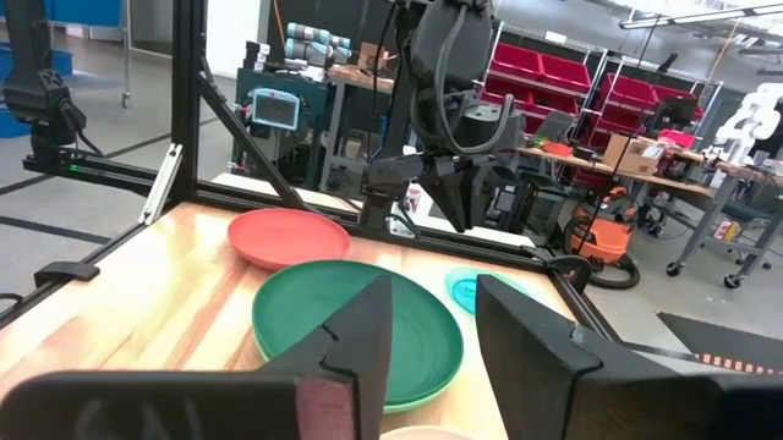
<question>Compute the distance between the fingertips and the dark green plate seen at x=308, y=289.
A) 15.0 cm
B) 25.3 cm
C) 42.9 cm
D) 8.8 cm</question>
<answer>C</answer>
